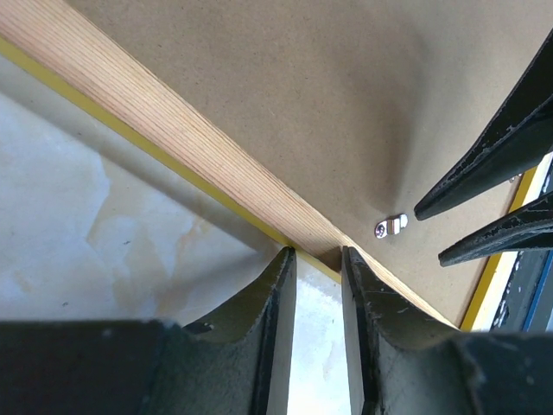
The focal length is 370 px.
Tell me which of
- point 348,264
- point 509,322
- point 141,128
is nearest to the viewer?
point 141,128

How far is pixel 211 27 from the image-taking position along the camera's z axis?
0.376 ft

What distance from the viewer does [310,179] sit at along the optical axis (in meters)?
0.145

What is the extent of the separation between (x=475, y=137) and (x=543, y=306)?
24.1 centimetres

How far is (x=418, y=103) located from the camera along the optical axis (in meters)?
0.174

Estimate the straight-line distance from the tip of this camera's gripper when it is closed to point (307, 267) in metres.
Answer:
0.018

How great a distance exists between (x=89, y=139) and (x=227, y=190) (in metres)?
0.040

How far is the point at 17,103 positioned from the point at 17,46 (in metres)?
0.016

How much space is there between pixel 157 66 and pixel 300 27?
5.4 cm

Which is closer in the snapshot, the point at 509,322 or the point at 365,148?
the point at 365,148

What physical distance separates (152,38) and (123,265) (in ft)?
0.221

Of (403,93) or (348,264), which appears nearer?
(348,264)

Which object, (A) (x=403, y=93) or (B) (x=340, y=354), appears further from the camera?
(B) (x=340, y=354)

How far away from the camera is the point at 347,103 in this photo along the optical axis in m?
0.149

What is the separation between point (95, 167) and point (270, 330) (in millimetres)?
68

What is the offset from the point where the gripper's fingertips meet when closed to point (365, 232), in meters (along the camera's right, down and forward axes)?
(0.024, -0.008, 0.019)

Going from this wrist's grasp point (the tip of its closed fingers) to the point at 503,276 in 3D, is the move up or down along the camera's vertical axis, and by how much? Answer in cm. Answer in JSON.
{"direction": "down", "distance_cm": 3.8}

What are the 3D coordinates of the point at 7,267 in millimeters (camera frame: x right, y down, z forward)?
(-70, 16, 105)

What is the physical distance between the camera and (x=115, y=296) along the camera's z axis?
121mm

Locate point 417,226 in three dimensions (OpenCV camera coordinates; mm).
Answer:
(75, 10, 192)

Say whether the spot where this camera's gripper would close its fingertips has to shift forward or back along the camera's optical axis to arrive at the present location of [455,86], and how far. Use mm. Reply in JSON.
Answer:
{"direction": "forward", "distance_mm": 41}

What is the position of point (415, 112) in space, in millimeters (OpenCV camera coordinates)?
(67, -46, 174)

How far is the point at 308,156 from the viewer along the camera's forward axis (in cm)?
14.3

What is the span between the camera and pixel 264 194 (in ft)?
0.405

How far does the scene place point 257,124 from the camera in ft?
0.420

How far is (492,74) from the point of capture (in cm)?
21.0

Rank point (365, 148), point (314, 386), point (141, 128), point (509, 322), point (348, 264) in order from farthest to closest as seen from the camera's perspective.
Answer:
point (509, 322)
point (314, 386)
point (365, 148)
point (348, 264)
point (141, 128)
